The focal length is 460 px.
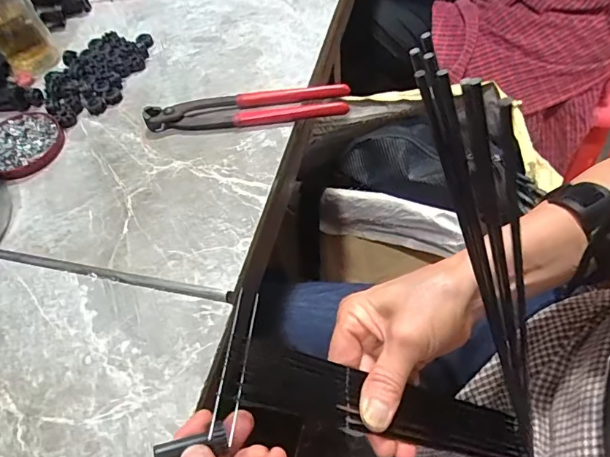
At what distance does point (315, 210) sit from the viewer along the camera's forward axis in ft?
2.265

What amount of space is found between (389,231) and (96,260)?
0.409 metres

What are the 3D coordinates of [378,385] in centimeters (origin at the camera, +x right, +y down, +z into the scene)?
(4.6, 9.7, 28.4)

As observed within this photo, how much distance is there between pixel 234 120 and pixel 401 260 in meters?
0.425

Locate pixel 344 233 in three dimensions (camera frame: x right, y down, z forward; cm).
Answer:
(6.2, 0.9, 72.0)

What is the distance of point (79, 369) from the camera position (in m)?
0.327

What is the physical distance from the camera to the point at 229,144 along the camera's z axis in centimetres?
43.8

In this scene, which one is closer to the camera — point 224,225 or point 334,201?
point 224,225

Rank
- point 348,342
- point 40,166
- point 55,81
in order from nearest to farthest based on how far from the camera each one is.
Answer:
point 348,342 → point 40,166 → point 55,81

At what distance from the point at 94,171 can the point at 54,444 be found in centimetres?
24.2

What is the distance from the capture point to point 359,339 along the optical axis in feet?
1.008

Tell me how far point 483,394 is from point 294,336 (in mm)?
191

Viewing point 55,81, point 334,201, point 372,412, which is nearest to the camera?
point 372,412

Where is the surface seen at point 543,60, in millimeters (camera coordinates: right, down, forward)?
(362, -256, 695)

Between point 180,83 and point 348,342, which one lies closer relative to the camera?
point 348,342

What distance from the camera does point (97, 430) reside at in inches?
11.87

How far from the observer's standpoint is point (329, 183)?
0.687m

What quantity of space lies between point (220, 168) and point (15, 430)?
25.3 centimetres

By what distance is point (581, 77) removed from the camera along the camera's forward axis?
700 mm

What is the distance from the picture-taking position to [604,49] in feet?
2.200

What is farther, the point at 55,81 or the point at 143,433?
the point at 55,81

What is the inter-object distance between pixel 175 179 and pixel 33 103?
8.11 inches

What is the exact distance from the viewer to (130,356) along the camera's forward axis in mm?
329
